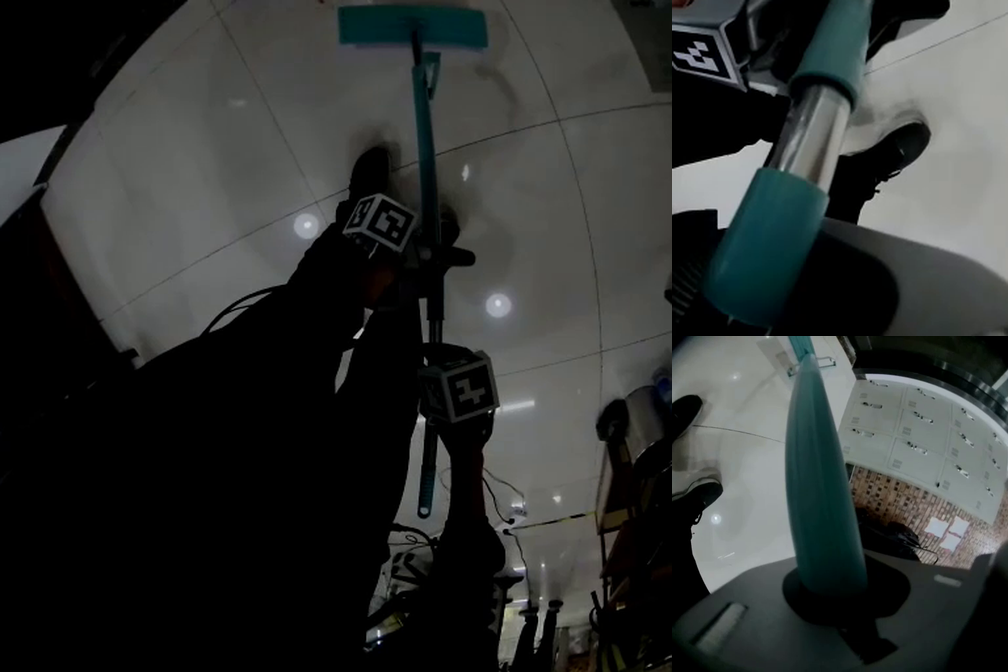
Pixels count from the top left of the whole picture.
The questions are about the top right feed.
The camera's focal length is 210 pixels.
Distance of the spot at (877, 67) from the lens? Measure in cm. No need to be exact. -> Depth: 58 centimetres.
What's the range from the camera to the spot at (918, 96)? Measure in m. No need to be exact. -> I'd say 0.56 metres.
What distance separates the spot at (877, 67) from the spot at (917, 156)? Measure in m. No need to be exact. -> Close to 0.26 metres.
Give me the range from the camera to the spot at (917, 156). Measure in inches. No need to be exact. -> Roughly 22 inches from the viewpoint.
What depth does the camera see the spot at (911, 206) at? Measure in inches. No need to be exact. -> 24 inches, roughly.
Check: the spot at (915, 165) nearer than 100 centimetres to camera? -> Yes
